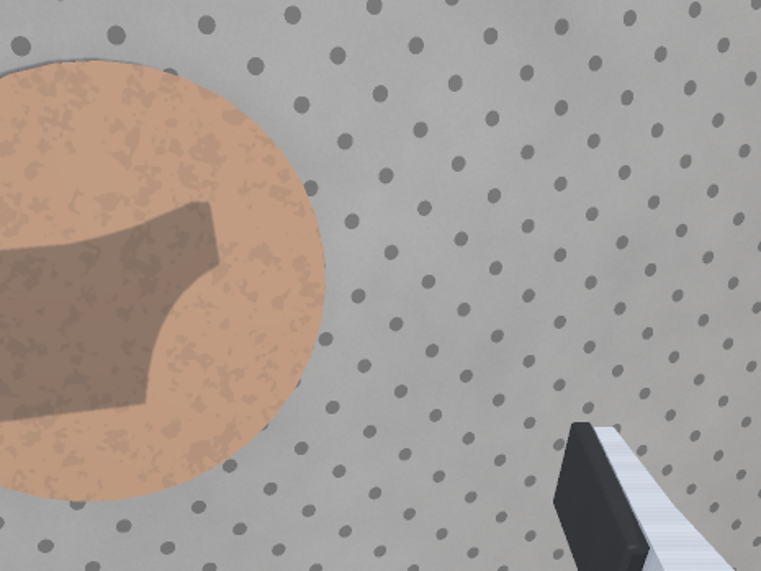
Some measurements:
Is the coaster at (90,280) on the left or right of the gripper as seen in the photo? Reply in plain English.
I'm going with left.

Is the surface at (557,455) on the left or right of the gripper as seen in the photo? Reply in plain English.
I'm going with right.

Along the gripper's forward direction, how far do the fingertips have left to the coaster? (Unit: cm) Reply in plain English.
Roughly 8 cm ahead of the tips.

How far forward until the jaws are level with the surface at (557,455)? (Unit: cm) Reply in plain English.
11 cm in the pointing direction.

